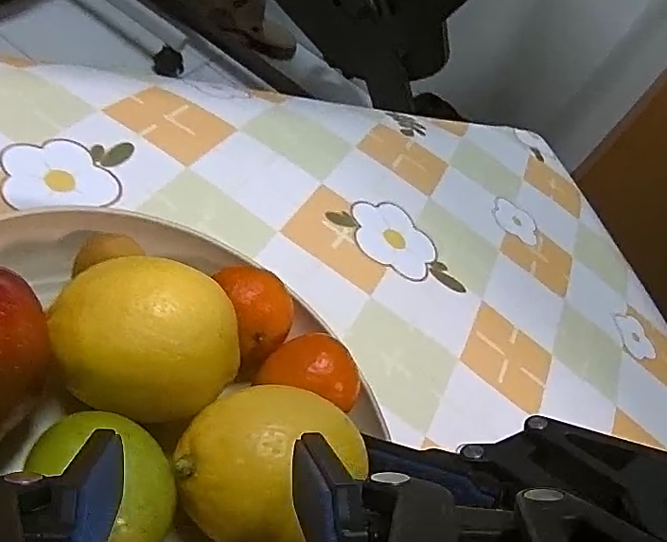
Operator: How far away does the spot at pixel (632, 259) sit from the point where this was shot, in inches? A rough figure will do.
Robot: 34 inches
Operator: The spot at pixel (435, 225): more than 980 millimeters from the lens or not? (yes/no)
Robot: No
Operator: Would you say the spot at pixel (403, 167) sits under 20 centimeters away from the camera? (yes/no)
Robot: No
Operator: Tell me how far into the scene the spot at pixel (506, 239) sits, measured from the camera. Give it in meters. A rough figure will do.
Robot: 0.46 meters
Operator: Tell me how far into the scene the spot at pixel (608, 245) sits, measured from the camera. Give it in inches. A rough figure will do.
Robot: 21 inches
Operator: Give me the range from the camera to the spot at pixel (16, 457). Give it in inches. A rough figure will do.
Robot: 8 inches
